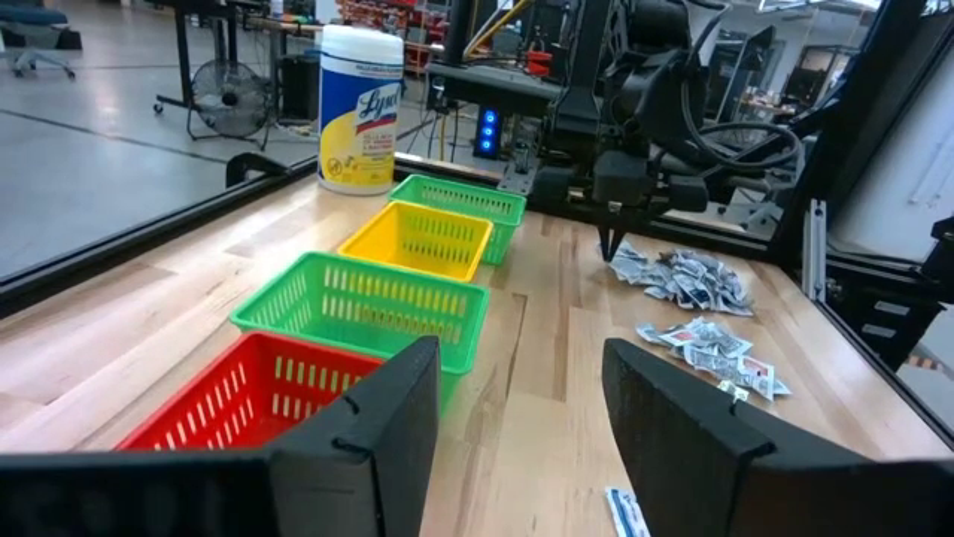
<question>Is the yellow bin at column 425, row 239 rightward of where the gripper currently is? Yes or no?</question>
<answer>No</answer>
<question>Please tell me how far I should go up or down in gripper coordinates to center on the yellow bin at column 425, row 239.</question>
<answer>Down: 8.3 cm</answer>
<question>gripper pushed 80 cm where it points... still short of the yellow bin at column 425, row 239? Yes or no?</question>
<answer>No</answer>
